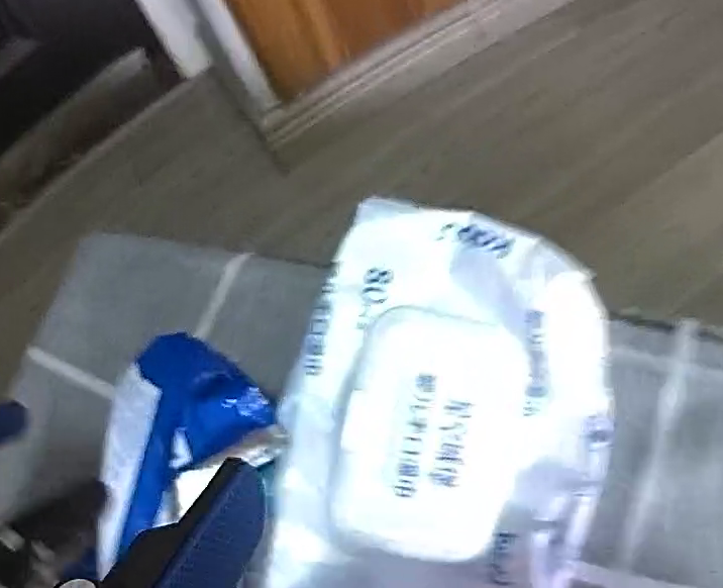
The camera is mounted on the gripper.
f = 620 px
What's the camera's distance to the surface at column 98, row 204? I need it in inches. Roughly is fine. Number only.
36

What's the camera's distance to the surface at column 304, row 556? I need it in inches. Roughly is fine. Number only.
9

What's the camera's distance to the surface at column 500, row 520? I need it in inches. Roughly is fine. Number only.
9

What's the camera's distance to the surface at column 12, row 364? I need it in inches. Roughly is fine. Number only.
33

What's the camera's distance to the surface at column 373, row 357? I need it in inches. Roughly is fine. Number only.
10

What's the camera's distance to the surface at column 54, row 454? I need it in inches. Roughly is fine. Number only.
15

